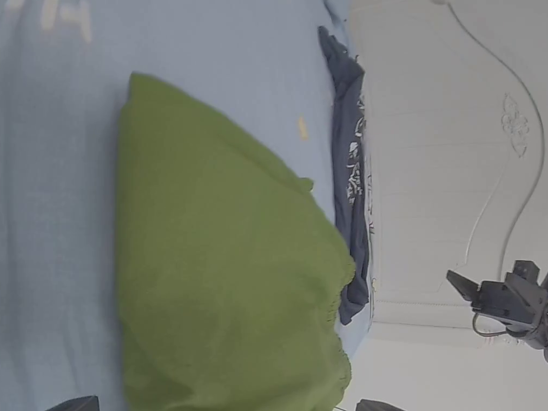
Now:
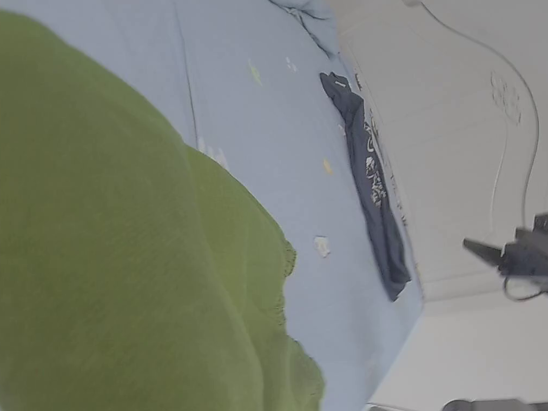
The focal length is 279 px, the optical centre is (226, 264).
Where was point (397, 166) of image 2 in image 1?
[377, 166]
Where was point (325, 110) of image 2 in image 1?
[316, 65]
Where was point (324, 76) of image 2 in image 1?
[324, 31]
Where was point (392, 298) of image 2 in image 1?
[346, 319]
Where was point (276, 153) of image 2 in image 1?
[223, 67]
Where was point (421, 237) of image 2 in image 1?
[385, 250]
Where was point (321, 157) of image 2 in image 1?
[297, 113]
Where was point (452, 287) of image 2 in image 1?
[407, 313]
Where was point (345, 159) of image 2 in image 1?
[327, 133]
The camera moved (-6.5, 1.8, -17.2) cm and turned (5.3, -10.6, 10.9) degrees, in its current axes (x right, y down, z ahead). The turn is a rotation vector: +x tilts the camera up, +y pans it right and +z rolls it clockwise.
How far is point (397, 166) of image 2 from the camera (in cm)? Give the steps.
Match in image 1: (377, 166)
Lens distortion: too large to triangulate
Depth by eye ≈ 98.3 cm
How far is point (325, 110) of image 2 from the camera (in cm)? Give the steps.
Match in image 1: (316, 65)
Lens distortion: too large to triangulate
Depth by eye ≈ 61.0 cm
